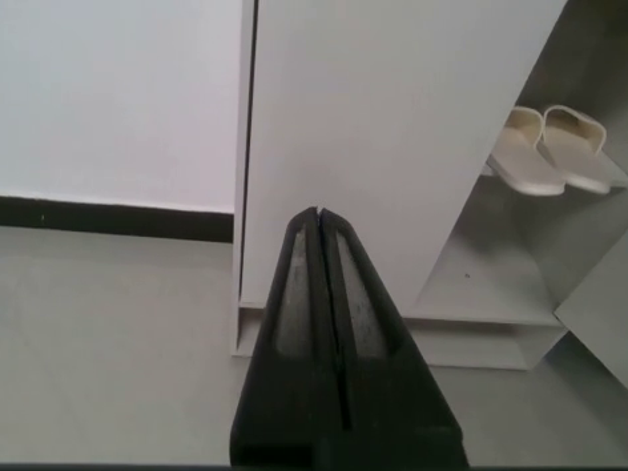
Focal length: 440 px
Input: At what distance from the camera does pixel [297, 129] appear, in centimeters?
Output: 35 cm
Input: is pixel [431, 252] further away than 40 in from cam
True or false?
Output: False
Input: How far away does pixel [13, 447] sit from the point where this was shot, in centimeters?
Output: 46 cm
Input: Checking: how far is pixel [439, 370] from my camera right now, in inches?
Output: 25 in
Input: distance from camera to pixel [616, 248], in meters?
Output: 0.48 m
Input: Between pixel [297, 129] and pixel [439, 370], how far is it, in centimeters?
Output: 44 cm
